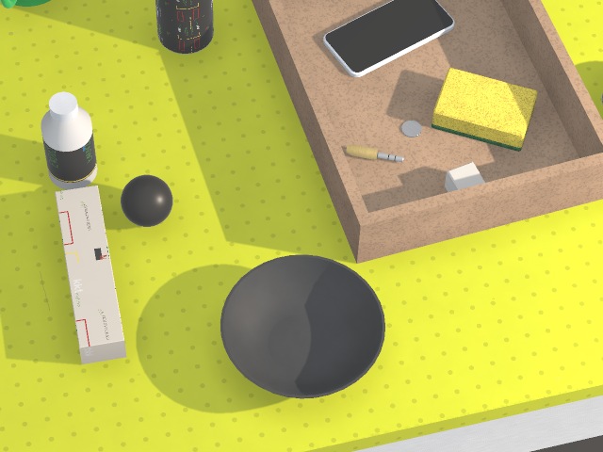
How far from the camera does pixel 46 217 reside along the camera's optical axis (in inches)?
75.33

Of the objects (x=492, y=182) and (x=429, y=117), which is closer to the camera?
(x=492, y=182)

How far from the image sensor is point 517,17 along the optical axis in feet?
6.740

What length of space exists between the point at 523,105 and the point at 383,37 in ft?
0.636

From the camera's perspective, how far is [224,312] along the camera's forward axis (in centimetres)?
180.3

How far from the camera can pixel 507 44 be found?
2060 millimetres

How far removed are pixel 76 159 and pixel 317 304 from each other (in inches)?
12.02

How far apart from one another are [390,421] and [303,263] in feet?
0.633

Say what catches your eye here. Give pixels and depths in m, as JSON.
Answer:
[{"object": "bottle", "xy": [69, 143], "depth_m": 1.862}, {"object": "phone", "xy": [386, 34], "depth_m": 2.053}]

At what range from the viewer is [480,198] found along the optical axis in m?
1.859

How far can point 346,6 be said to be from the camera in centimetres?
208.6

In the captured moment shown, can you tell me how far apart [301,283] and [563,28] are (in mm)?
487

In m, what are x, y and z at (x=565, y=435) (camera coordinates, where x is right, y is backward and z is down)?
(0.428, -2.821, 0.340)

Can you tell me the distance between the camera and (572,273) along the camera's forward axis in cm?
189.1

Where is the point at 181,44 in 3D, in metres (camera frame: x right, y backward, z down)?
(-0.140, -2.024, -0.211)

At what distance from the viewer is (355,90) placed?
201.6cm

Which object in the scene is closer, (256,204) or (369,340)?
(369,340)
